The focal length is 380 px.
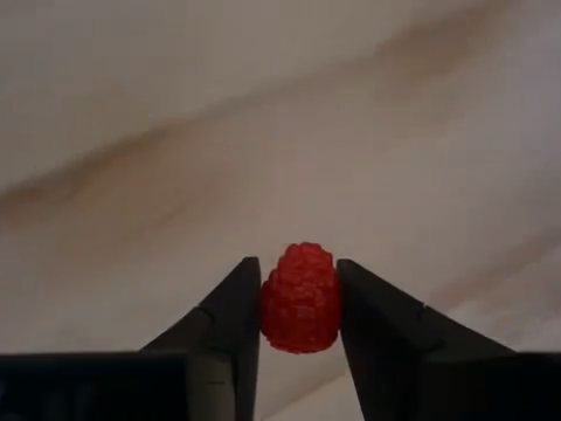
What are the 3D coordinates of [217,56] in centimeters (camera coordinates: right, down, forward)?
(-2.3, -5.7, 14.0)

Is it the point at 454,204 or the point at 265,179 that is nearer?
the point at 265,179

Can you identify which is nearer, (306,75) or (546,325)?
(306,75)

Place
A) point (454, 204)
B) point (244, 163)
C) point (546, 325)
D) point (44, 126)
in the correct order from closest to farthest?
point (44, 126) < point (244, 163) < point (454, 204) < point (546, 325)

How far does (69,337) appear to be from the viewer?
0.458 ft

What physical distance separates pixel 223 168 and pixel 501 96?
143mm

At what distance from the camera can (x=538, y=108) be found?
7.87 inches

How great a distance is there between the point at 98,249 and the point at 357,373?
0.10 metres

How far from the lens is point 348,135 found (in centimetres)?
16.5

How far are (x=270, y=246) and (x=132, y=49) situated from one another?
0.09 metres

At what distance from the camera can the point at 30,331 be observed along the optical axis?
0.441 feet

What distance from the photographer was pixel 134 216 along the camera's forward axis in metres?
0.14

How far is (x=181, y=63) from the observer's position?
5.34 inches

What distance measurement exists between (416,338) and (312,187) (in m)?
0.10

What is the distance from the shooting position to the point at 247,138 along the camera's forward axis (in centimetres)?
15.0

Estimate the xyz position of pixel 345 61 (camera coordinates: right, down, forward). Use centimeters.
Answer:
(2.7, -6.2, 15.8)

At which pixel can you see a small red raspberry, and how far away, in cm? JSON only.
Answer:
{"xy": [300, 299], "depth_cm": 9.3}

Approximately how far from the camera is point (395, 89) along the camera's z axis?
0.17m
